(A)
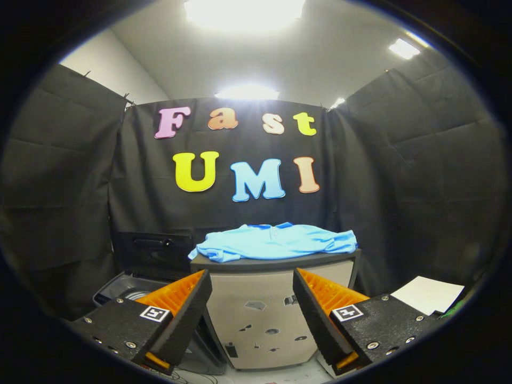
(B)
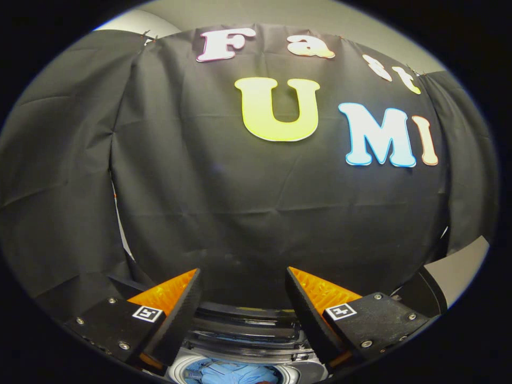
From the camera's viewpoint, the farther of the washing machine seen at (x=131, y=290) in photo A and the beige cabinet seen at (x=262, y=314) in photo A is the washing machine.
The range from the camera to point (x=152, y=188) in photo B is 52cm.
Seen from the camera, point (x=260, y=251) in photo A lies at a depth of 36cm.
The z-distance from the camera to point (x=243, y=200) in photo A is 115cm.
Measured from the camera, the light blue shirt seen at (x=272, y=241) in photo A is 41cm away.
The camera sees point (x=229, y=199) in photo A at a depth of 115cm.
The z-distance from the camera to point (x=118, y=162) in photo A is 93cm.
